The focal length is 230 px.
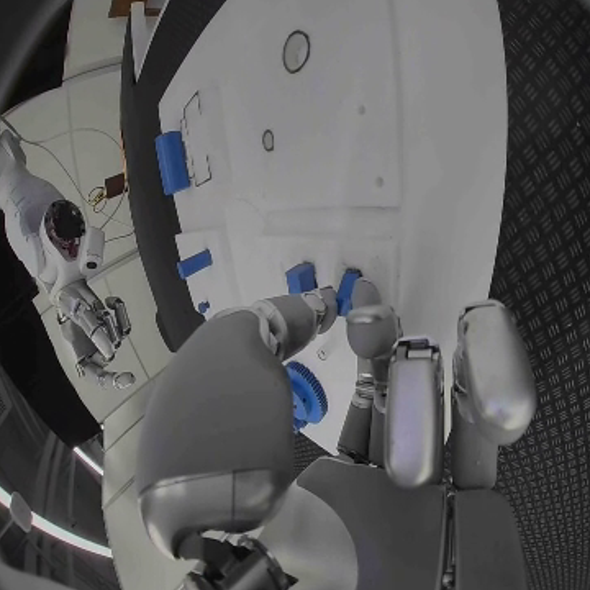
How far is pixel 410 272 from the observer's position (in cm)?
11.0

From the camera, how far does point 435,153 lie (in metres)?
0.08

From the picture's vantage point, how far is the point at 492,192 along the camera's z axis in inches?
2.75

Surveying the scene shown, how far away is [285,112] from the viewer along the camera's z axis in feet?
0.42

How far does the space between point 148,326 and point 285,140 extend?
208.9 centimetres

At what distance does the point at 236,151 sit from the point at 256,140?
0.121 feet

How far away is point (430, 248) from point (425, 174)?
0.03 m

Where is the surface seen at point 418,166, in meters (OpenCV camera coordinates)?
(0.057, -0.052, 0.090)

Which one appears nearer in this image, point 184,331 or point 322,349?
point 322,349

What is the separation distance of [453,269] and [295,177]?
0.336 ft

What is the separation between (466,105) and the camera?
6.6 cm

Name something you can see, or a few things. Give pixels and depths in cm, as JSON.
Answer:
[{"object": "gear", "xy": [304, 397], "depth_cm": 19.9}]

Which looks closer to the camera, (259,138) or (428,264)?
(428,264)

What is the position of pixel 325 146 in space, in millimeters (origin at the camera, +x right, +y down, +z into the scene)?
(15, -68, 116)

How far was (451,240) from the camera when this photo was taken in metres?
0.09

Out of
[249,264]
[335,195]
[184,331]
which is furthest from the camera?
[184,331]

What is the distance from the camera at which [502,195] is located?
6.7 cm

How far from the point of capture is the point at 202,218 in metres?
0.26
